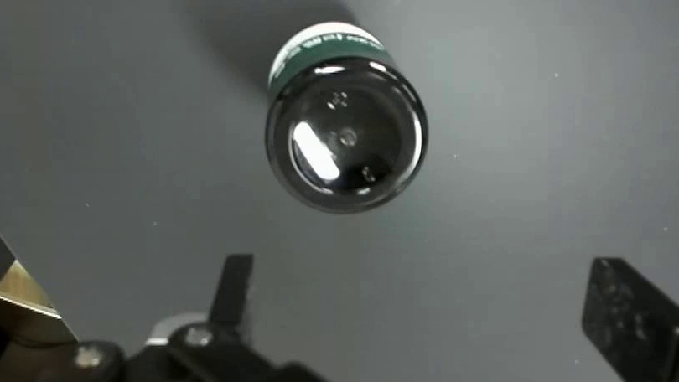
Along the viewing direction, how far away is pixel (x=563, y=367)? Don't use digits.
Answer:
Eighteen inches.
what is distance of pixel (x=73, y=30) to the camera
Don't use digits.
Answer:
Thirteen inches.
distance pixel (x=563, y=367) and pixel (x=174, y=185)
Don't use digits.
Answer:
Twelve inches.
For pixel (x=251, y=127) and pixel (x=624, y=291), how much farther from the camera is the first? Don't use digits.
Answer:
Eight inches.
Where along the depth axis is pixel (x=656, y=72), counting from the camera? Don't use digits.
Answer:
Fourteen inches.
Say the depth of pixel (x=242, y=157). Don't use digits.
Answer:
Fourteen inches.
